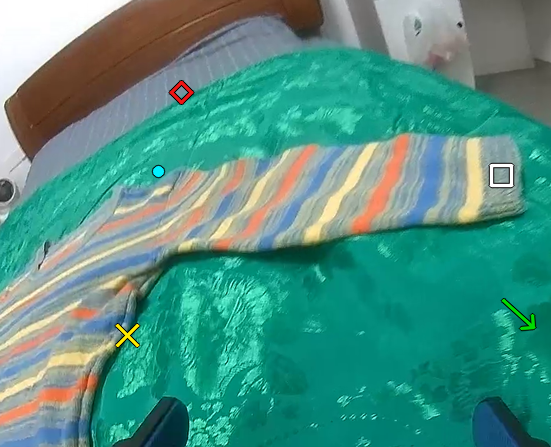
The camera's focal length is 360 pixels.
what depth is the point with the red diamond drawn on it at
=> 53.0 inches
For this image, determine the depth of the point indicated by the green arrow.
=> 4.1 inches
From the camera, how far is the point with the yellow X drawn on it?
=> 8.5 inches
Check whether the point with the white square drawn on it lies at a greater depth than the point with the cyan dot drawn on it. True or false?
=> False
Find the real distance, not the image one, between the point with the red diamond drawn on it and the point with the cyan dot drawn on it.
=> 38.6 inches
